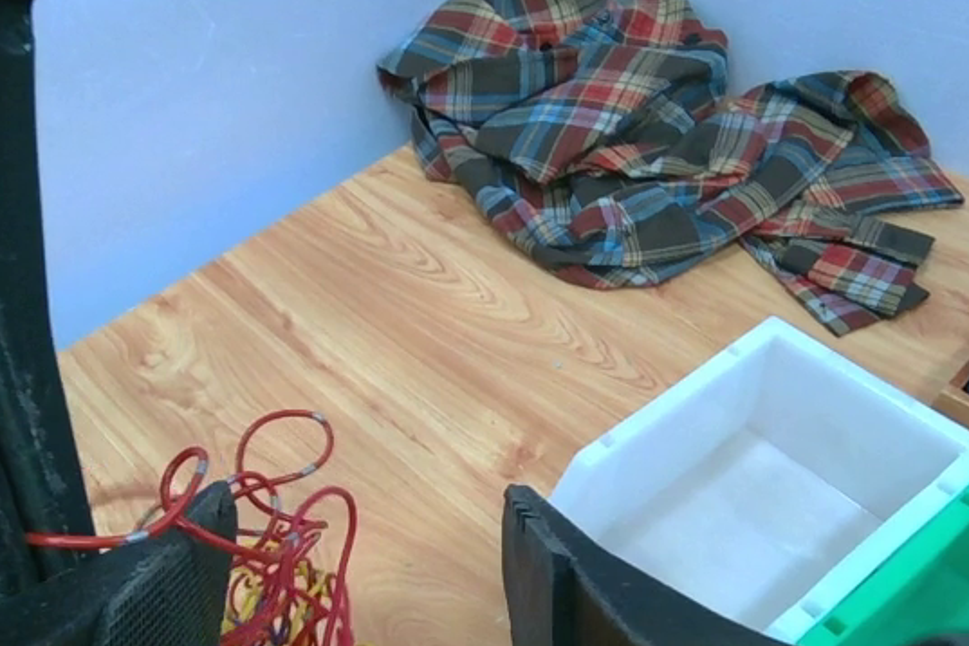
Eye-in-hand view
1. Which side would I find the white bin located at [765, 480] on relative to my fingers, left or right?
right
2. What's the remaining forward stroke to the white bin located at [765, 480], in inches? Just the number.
6.5
